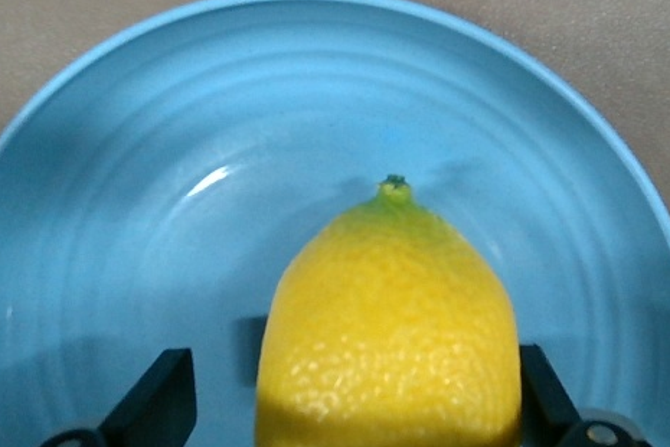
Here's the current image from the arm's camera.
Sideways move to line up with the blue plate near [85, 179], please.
Left: 7.2 cm.
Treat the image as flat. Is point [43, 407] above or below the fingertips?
Below.
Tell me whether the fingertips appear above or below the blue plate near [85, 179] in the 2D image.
Below.
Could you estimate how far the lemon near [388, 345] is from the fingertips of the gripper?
About 6.6 cm.
